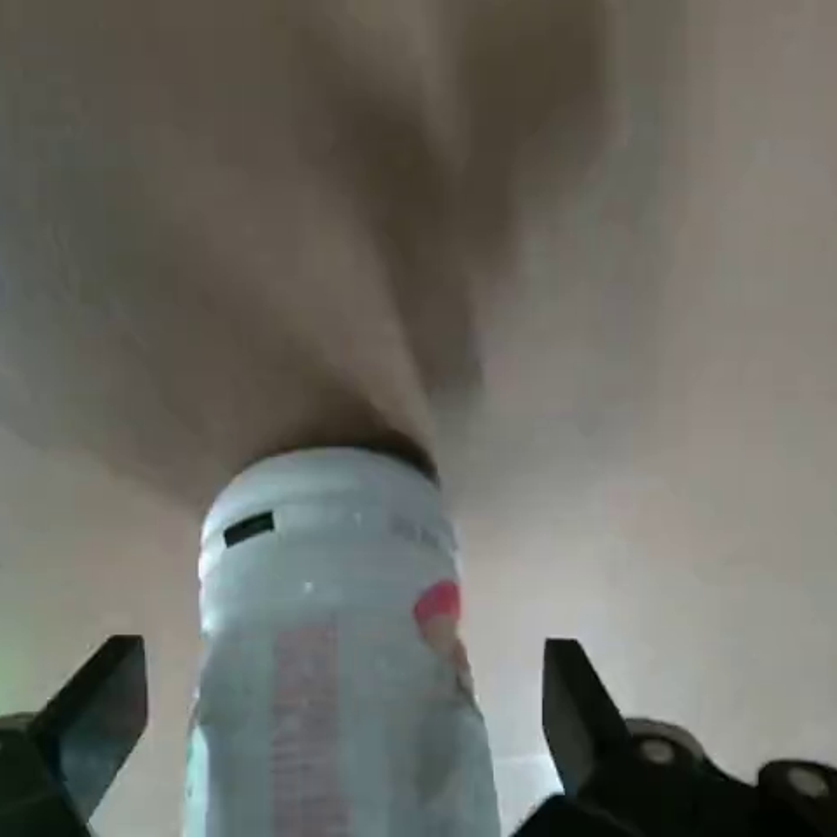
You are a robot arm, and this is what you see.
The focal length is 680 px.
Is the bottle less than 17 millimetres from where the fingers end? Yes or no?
no
